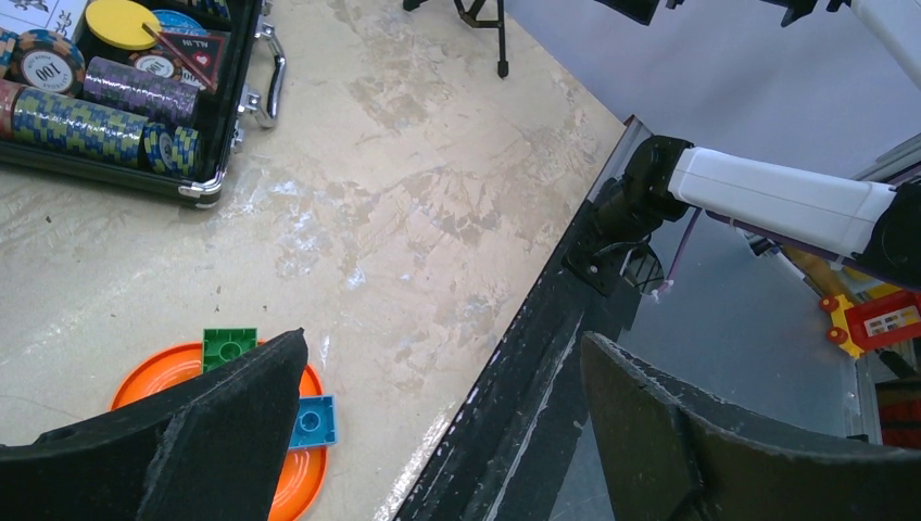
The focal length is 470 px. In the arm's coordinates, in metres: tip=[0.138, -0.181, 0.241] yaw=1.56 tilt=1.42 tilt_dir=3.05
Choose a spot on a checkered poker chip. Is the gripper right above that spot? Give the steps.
Checkered poker chip: at (48, 71)
Spot straight below the gripper: (308, 448)
Gap right in the picture ≈ -0.220 m
Gap up in the picture ≈ 0.229 m
Picture right, in the arm's axes = (cos(yaw), sin(yaw)) = (cos(1.56), sin(1.56)) = (0.011, 1.000)
Picture up, in the arm's axes = (-sin(yaw), cos(yaw)) = (-1.000, 0.011)
Move = gap right × picture right + gap up × picture up = -0.220 × (0.011, 1.000) + 0.229 × (-1.000, 0.011) = (-0.231, -0.217) m
Target = tip + move = (0.138, -0.181) + (-0.231, -0.217) = (-0.093, -0.398) m
Length of the move = √((-0.231)² + (-0.217)²) = 0.317 m
Lined up (within 0.02 m)? 0.317 ≥ 0.02, so no
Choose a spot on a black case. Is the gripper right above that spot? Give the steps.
Black case: at (217, 188)
Spot straight below the gripper: (308, 448)
Gap right in the picture ≈ -0.098 m
Gap up in the picture ≈ 0.173 m
Picture right, in the arm's axes = (cos(yaw), sin(yaw)) = (cos(1.56), sin(1.56)) = (0.011, 1.000)
Picture up, in the arm's axes = (-sin(yaw), cos(yaw)) = (-1.000, 0.011)
Move = gap right × picture right + gap up × picture up = -0.098 × (0.011, 1.000) + 0.173 × (-1.000, 0.011) = (-0.174, -0.096) m
Target = tip + move = (0.138, -0.181) + (-0.174, -0.096) = (-0.036, -0.277) m
Length of the move = √((-0.174)² + (-0.096)²) = 0.199 m
Lined up (within 0.02 m)? 0.199 ≥ 0.02, so no
